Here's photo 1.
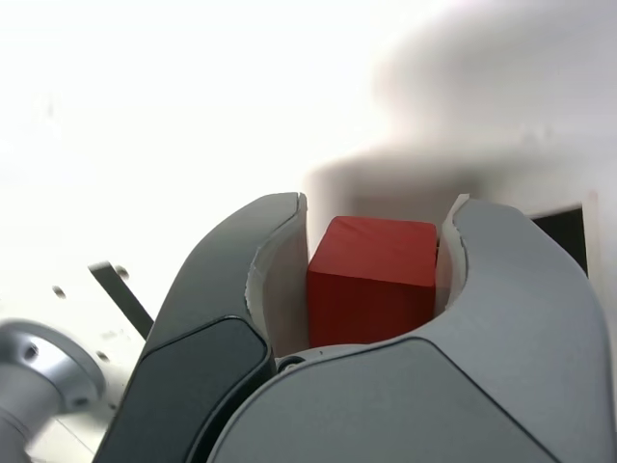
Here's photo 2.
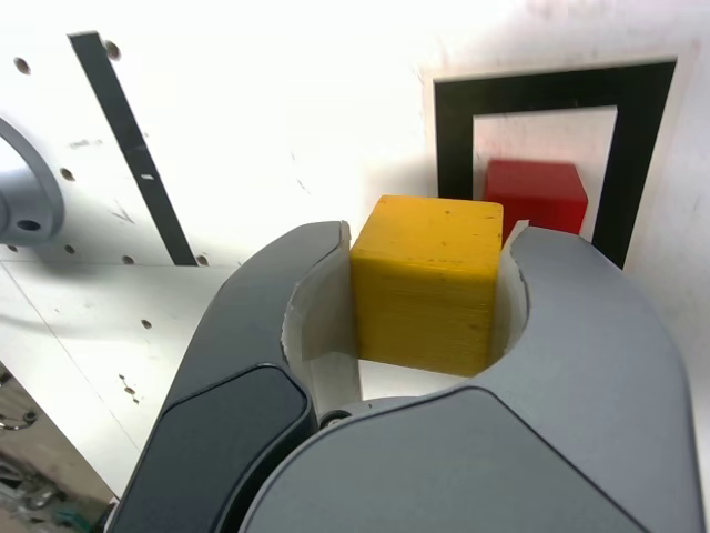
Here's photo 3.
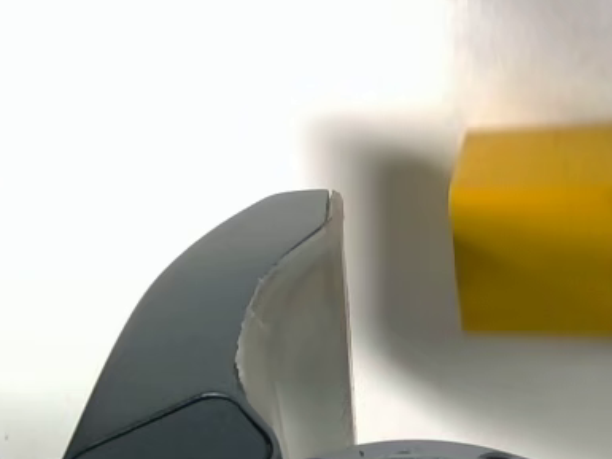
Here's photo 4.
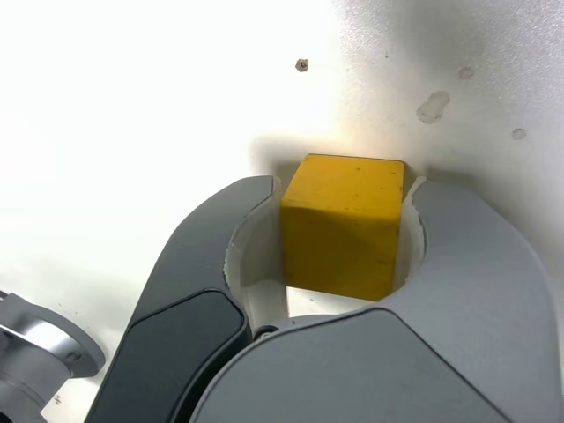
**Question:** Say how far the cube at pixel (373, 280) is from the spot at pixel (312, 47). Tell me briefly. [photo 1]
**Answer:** About 0.107 metres apart.

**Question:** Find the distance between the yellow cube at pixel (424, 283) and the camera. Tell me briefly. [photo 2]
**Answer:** Close to 0.110 metres.

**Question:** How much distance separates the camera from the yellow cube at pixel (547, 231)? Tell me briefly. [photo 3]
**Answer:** About 0.136 metres from the camera.

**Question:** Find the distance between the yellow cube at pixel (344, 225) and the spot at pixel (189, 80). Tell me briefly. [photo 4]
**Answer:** Straight line: 0.091 metres.

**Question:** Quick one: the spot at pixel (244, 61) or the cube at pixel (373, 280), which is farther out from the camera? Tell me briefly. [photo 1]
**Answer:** The spot at pixel (244, 61) sits farther back.

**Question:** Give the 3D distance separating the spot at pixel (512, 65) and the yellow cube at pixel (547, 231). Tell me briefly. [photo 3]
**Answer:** approx 0.049 metres

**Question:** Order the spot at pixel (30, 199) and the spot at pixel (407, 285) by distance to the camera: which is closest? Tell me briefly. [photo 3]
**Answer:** The spot at pixel (407, 285) is in front.

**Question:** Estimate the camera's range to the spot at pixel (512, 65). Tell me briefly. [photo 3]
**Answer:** Approximately 0.160 metres.

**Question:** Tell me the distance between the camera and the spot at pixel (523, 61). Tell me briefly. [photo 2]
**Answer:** It's 0.187 metres away.

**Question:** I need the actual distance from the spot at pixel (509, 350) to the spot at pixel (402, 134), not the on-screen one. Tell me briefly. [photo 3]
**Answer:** 0.082 metres

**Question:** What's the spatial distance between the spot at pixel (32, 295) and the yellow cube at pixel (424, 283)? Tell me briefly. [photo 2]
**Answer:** The distance is about 0.404 metres.

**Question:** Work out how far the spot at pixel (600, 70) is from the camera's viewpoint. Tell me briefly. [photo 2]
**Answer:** Approximately 0.182 metres.

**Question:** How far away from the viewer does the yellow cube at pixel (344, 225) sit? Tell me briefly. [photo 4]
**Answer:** The yellow cube at pixel (344, 225) sits about 0.110 metres away.

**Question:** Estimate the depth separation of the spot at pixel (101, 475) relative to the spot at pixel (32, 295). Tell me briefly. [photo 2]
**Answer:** That's about 0.218 metres.

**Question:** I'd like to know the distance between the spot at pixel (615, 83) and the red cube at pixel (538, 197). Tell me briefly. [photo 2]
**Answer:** It comes to 0.062 metres.

